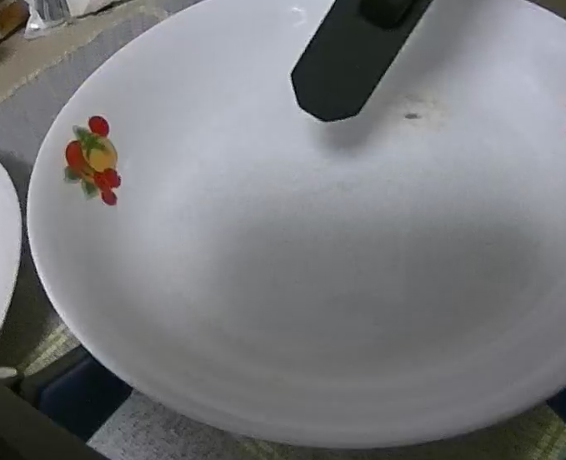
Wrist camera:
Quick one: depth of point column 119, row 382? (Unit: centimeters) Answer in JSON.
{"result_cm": 13}
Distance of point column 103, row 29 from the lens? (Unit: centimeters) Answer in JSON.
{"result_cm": 35}
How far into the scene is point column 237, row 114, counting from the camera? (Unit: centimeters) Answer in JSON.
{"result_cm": 21}
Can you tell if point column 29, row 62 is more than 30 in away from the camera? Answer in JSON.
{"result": false}
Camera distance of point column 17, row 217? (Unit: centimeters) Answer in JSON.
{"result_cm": 21}
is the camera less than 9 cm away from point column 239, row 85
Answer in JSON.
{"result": false}
